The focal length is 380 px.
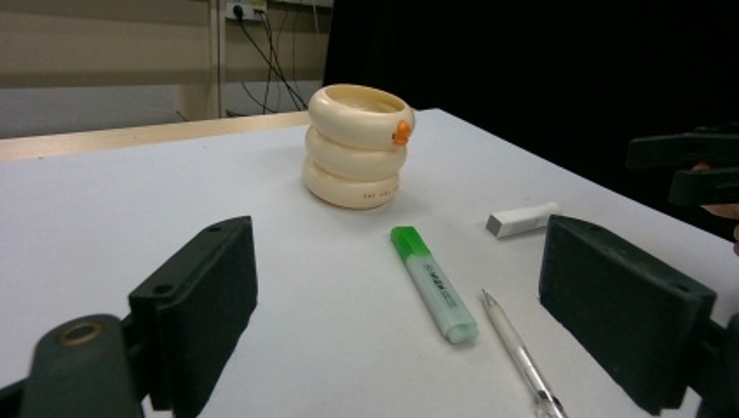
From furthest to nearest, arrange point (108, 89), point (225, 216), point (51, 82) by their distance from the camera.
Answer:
point (108, 89) → point (51, 82) → point (225, 216)

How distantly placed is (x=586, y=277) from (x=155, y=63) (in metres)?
1.756

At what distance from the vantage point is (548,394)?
0.228 meters

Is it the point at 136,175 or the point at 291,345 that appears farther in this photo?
the point at 136,175

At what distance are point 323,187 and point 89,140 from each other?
0.287 metres

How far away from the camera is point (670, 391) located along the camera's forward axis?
2.80 inches

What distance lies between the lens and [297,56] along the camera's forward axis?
179.1cm

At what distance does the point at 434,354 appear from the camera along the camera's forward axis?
0.822 ft

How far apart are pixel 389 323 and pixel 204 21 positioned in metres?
1.634

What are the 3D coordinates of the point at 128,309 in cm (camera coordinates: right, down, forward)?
(-15.0, 6.2, 23.3)

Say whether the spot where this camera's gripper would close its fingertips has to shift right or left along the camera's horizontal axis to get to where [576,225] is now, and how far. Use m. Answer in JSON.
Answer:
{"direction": "right", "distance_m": 0.042}

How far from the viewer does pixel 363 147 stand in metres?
0.337

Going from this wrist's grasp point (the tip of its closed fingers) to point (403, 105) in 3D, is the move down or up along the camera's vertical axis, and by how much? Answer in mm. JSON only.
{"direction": "up", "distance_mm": 108}

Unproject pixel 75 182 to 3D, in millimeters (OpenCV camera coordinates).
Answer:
(-259, -24, 331)

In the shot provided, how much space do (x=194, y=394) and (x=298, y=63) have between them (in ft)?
6.311

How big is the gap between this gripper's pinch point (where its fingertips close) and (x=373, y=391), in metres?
0.146

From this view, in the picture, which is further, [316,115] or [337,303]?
[316,115]

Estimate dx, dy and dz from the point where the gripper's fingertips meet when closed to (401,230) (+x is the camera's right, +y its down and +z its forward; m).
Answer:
(0.019, 0.012, 0.226)

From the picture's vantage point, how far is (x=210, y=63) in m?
1.599

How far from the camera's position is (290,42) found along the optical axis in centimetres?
172.9

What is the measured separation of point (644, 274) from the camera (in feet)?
0.241

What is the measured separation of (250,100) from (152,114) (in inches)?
20.70

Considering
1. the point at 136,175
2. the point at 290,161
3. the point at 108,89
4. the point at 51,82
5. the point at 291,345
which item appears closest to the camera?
the point at 291,345

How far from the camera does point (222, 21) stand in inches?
59.91

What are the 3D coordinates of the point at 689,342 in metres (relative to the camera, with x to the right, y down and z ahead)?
(0.058, 0.024, 0.068)

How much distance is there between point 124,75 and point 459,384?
66.26 inches
